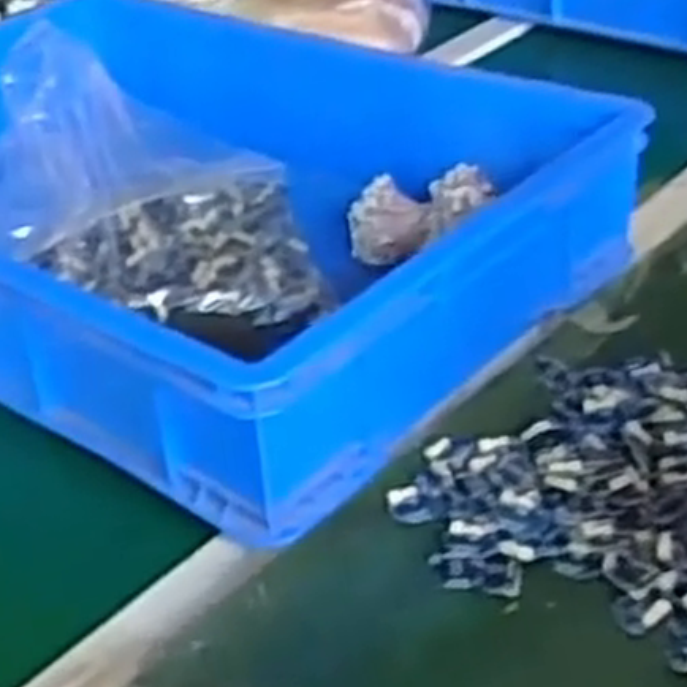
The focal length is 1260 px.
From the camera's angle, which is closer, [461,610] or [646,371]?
[461,610]

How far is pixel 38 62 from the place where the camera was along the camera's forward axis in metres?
0.960

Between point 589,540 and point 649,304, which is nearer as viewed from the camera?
point 589,540

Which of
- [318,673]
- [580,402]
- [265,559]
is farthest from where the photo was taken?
[580,402]

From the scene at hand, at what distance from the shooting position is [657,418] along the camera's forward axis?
2.538ft

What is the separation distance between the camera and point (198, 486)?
0.716 metres

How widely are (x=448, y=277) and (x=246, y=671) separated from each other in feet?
0.818

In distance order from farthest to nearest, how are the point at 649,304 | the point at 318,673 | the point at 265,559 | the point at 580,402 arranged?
the point at 649,304, the point at 580,402, the point at 265,559, the point at 318,673

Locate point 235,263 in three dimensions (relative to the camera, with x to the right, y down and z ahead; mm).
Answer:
(-76, -56, 876)

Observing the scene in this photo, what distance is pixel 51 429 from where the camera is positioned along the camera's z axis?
0.803 m

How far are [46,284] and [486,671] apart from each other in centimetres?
32.5

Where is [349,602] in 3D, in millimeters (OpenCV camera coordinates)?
(2, 133, 662)

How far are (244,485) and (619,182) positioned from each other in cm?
35.9

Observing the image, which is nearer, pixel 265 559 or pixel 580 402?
pixel 265 559

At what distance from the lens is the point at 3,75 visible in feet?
3.101

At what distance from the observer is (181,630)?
64.0cm

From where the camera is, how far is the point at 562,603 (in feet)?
2.204

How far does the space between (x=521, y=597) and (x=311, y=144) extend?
1.664 feet

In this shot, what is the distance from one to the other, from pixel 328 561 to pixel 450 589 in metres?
0.066

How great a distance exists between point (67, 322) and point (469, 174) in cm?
35.2

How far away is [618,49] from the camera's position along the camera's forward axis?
4.439 feet

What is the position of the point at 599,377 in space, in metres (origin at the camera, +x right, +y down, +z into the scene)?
(0.161, 0.021, 0.816)

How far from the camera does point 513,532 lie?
69.5 centimetres
